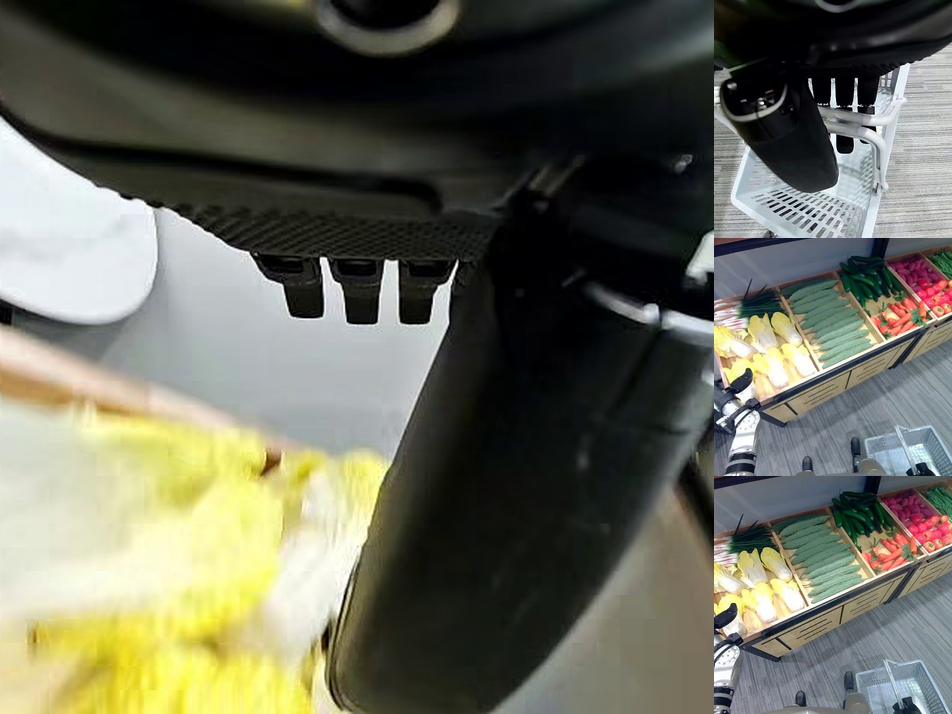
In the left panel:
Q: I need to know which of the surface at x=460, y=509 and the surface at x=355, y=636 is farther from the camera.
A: My answer is the surface at x=355, y=636.
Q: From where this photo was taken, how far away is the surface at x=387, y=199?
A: 0.059 m or so.
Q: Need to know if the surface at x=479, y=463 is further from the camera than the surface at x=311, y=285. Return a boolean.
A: false
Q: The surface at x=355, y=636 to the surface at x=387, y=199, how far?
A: Around 0.086 m.
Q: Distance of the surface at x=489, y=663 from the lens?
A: Approximately 0.073 m.
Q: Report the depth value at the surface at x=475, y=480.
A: Depth: 0.058 m.
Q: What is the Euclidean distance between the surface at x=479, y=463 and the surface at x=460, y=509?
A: ~0.009 m
